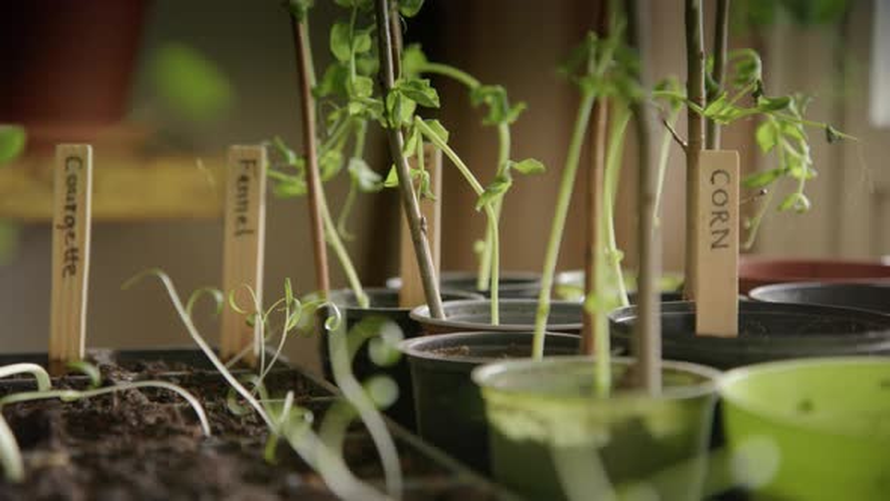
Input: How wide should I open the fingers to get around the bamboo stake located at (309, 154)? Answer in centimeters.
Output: Around 0.5cm, I'd say.
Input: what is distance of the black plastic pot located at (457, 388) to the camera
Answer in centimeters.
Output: About 65.2cm from the camera.
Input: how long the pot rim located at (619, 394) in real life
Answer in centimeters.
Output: I'd put the pot rim located at (619, 394) at 9.1cm.
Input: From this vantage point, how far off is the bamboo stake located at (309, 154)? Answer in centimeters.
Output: Approximately 85.7cm.
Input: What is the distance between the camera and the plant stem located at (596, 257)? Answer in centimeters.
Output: Roughly 60.8cm.
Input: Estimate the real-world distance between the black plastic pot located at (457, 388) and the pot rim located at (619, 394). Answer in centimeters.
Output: Approximately 9.1cm.
